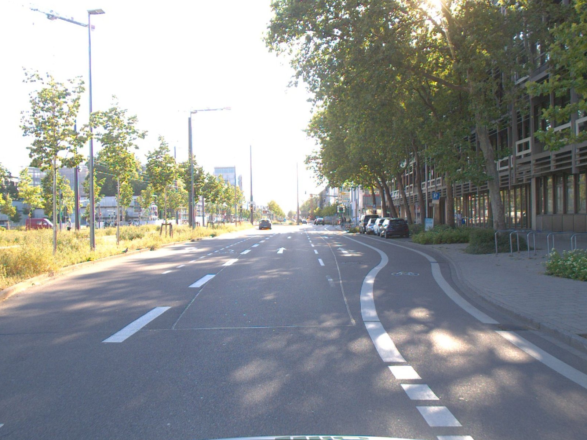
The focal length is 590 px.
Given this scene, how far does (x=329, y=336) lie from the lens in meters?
7.90

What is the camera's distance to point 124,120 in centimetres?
2573

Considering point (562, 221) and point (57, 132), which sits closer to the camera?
point (57, 132)

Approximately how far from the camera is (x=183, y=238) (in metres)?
36.3

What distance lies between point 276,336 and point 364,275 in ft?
28.5

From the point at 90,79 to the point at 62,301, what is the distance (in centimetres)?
1239

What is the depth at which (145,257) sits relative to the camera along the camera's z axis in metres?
23.5

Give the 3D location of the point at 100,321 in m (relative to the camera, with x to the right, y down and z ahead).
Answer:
(-3.01, 1.51, 9.23)

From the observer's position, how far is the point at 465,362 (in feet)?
21.3

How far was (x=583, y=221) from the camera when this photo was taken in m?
29.5

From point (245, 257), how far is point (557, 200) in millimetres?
19121

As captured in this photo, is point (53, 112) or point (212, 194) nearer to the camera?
point (53, 112)

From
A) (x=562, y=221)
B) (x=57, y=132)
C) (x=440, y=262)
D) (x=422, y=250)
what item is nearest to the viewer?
(x=57, y=132)

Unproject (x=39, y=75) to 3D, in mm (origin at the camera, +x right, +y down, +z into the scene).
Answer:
(-7721, -4199, 17979)

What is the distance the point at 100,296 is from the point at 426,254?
1608 centimetres

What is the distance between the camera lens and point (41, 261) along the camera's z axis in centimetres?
1548

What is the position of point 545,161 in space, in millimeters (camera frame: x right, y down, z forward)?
(13167, -2923, 30950)

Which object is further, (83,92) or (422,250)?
(422,250)

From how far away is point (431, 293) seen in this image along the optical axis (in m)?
12.5

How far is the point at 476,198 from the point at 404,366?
51766 millimetres

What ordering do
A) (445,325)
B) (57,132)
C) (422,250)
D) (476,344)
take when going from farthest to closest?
(422,250)
(57,132)
(445,325)
(476,344)

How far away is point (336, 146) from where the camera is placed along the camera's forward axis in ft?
196

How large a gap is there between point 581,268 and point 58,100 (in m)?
15.0
